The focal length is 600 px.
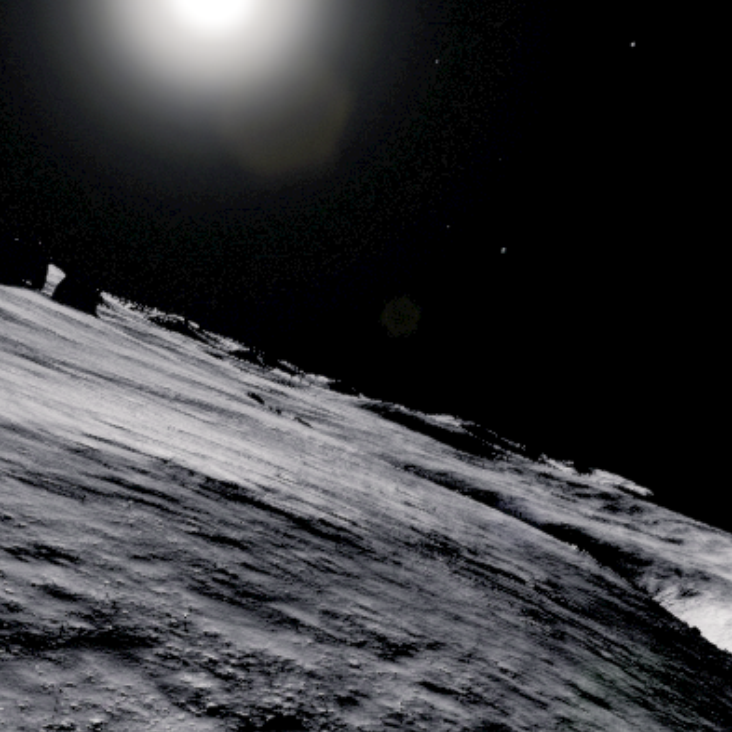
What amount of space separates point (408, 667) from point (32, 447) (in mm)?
9253

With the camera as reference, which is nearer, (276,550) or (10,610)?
(10,610)

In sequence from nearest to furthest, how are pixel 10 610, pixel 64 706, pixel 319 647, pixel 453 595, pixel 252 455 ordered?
pixel 64 706
pixel 10 610
pixel 319 647
pixel 453 595
pixel 252 455

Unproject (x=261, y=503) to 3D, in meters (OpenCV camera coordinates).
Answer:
(-2.74, 3.95, 16.79)

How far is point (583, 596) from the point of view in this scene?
2469 cm

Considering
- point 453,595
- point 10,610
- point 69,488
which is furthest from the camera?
point 453,595

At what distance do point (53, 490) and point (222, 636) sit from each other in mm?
4950

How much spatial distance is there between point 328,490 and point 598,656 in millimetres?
11143

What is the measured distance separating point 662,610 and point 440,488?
16.3m

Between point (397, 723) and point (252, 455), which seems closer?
point (397, 723)

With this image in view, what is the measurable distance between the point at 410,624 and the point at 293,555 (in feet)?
9.92

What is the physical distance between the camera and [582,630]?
1914cm

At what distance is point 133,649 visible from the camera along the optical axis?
7331 mm

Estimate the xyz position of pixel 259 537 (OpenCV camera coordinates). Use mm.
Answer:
(-2278, 3970, 13637)

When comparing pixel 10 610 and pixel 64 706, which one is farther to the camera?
pixel 10 610

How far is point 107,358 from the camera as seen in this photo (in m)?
41.9

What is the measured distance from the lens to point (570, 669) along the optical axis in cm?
1438

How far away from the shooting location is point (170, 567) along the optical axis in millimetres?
10145

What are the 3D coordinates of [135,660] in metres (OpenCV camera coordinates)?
(-2.60, 3.46, 7.12)

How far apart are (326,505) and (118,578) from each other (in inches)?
452

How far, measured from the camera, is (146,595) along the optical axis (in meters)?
8.82

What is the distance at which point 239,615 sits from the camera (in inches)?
369

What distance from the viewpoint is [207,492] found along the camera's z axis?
15695mm
